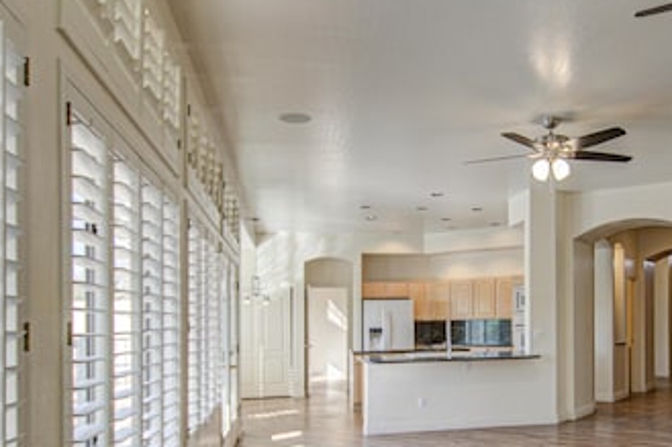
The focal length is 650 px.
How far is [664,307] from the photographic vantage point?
12310 millimetres

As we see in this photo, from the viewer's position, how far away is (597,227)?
812 cm

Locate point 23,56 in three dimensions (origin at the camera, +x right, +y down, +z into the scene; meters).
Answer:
(-0.70, -0.38, 1.67)

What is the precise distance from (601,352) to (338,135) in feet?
20.7

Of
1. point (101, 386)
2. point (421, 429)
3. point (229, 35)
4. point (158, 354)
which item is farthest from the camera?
point (421, 429)

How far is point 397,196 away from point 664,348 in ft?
24.6

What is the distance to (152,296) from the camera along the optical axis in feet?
9.72

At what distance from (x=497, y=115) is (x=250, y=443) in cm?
478

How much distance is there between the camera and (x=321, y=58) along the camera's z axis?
439 centimetres

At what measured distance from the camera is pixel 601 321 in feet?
32.6

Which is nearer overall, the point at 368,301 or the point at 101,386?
the point at 101,386

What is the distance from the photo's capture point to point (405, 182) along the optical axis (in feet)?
26.0

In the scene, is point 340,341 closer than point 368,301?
No

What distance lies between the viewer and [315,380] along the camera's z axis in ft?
47.7

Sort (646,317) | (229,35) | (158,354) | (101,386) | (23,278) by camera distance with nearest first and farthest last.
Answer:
(23,278)
(101,386)
(158,354)
(229,35)
(646,317)

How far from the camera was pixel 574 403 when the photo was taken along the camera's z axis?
26.6 feet

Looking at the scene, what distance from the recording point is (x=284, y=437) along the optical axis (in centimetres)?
791

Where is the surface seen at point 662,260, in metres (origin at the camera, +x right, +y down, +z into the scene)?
(6.62, 0.72, 12.17)

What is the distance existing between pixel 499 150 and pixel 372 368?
3.23 meters

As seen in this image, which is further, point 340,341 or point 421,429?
point 340,341

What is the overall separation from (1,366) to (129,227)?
46.7 inches

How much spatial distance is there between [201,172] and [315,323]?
10987mm

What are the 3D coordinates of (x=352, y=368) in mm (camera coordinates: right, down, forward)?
(308, 2465, 10879)
